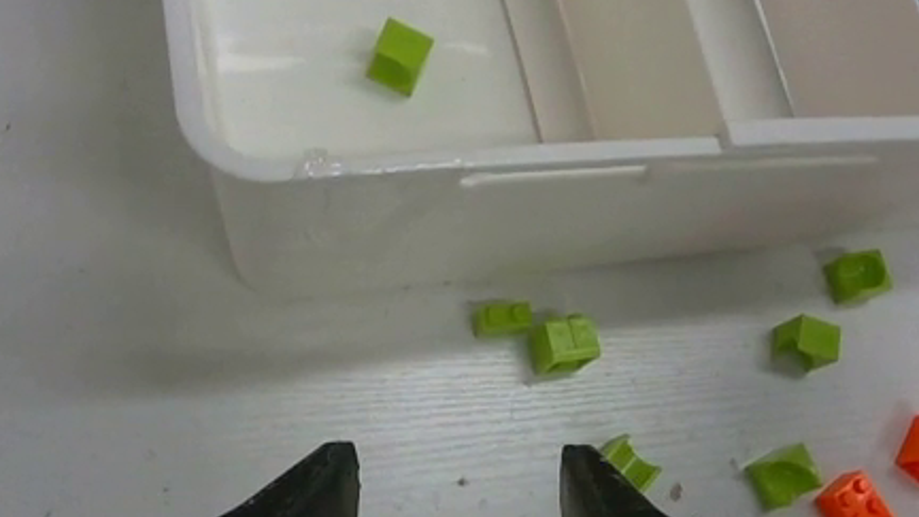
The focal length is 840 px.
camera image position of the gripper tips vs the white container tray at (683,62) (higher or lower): lower
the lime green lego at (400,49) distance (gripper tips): 159 millimetres
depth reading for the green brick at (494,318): 250 millimetres
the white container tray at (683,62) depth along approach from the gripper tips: 132 millimetres
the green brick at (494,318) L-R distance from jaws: 4 millimetres right
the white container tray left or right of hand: right
